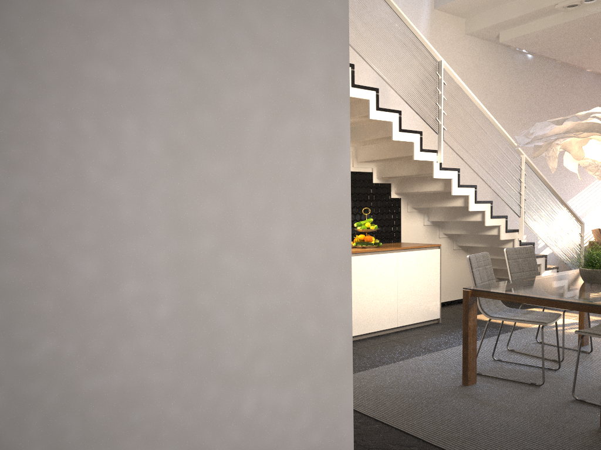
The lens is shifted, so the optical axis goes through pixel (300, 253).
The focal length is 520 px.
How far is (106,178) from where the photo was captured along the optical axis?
0.29 metres

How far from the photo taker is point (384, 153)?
5.42 metres

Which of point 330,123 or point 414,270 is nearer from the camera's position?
point 330,123

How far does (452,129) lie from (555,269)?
2695 mm

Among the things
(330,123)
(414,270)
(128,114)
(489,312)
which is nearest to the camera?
(128,114)

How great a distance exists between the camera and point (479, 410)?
10.8ft

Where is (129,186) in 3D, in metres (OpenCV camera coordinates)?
(-0.10, -0.04, 0.30)

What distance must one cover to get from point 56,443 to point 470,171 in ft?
23.8

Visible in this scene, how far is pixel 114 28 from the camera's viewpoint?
0.29m

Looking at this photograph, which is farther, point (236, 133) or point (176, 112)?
point (236, 133)

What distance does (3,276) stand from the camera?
0.87ft

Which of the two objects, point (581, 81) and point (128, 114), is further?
point (581, 81)

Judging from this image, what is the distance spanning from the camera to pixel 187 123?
318 mm

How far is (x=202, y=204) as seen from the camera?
0.33 meters

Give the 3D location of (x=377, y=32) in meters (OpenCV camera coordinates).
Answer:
(0.68, -1.96, 4.59)

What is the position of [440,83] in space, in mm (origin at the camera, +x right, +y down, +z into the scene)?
(1381, -1681, 5128)

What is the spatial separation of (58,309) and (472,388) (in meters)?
3.77

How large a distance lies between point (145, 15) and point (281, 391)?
26 cm

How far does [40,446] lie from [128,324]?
78mm

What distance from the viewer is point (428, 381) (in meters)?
3.84

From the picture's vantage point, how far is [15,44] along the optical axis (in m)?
0.26

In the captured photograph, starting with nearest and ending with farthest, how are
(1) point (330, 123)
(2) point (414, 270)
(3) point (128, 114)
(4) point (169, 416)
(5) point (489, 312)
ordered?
1. (3) point (128, 114)
2. (4) point (169, 416)
3. (1) point (330, 123)
4. (5) point (489, 312)
5. (2) point (414, 270)

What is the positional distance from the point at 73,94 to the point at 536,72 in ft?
28.8
